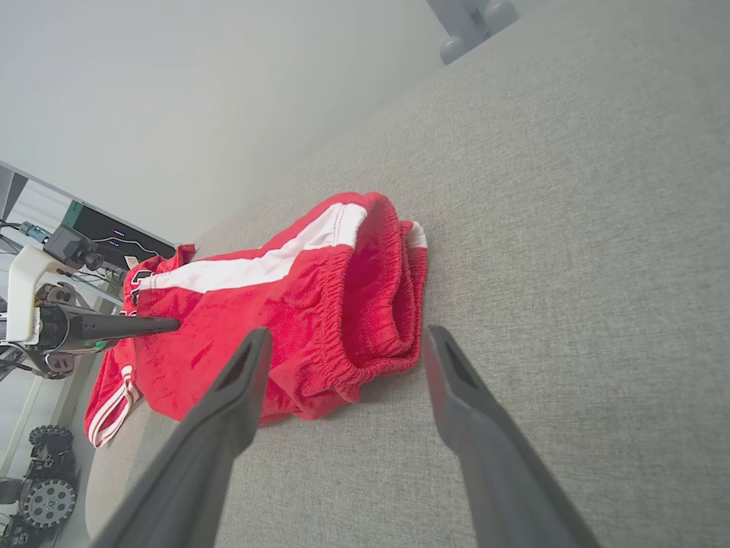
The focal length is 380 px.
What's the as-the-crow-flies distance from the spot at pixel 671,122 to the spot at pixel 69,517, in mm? about 2246 mm
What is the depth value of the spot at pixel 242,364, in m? about 0.088 m
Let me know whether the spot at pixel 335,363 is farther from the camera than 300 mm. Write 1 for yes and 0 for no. 0
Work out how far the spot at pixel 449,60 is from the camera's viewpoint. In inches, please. about 23.5 in
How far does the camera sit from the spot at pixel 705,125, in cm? about 17.4 cm
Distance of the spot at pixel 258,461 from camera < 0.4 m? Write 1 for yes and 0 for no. 1
